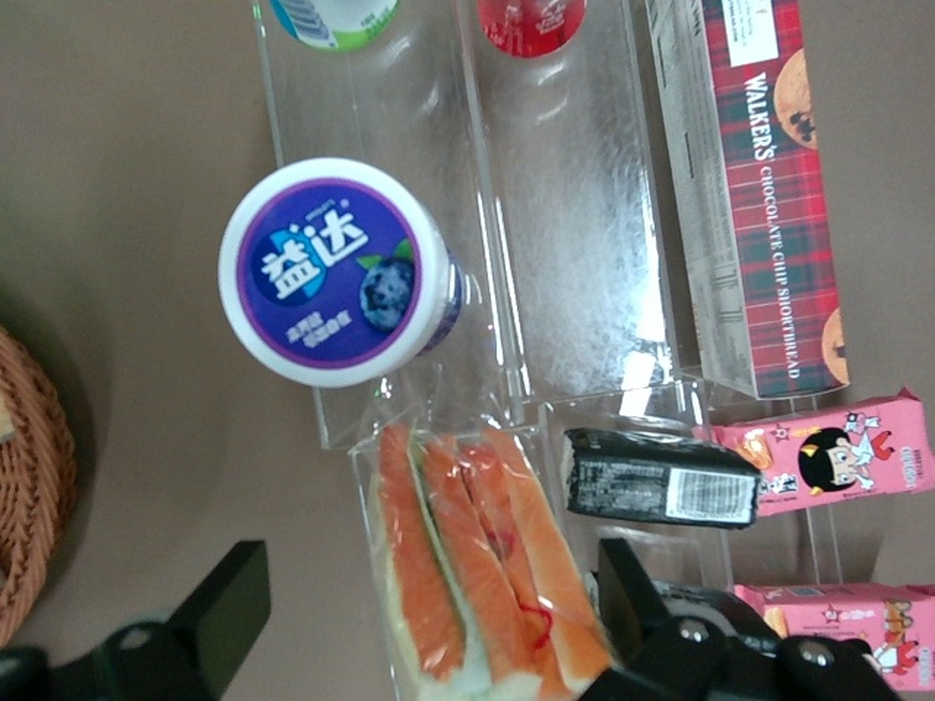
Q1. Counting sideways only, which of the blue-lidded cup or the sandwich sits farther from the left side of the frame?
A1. the sandwich

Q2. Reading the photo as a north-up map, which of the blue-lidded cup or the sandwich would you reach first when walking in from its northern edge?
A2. the blue-lidded cup

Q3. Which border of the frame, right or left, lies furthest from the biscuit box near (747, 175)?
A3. left

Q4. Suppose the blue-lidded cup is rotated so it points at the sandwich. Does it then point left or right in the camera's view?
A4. right

